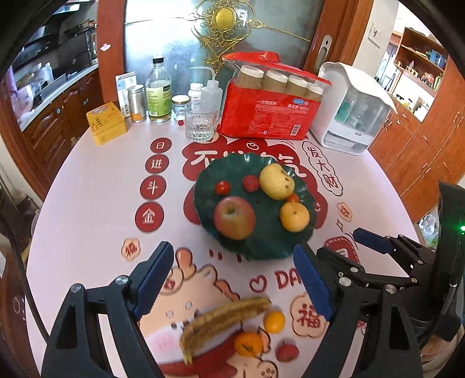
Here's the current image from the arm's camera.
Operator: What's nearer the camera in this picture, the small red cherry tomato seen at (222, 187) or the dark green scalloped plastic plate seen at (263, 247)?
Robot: dark green scalloped plastic plate
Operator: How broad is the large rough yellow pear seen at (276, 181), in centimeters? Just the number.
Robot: 7.1
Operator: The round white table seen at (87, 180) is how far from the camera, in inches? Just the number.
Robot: 12.2
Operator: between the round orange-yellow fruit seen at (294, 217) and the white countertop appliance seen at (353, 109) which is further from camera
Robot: white countertop appliance
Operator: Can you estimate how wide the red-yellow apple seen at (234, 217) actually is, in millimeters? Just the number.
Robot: 67
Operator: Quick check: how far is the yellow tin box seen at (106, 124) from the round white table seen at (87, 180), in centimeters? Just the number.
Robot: 17.0
